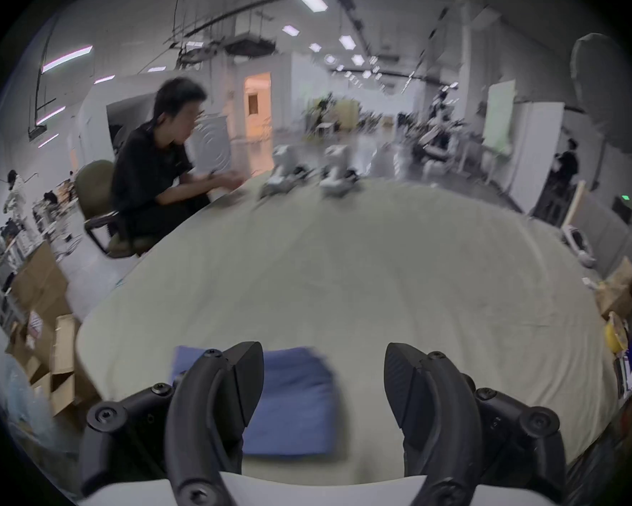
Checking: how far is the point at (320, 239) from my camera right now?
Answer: 51.9 centimetres
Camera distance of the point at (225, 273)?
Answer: 42.5 centimetres
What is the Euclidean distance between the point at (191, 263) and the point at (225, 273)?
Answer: 11.9 centimetres
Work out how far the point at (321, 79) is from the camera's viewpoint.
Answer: 503.3 centimetres
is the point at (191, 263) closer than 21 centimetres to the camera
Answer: no
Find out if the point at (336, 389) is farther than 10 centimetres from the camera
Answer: yes
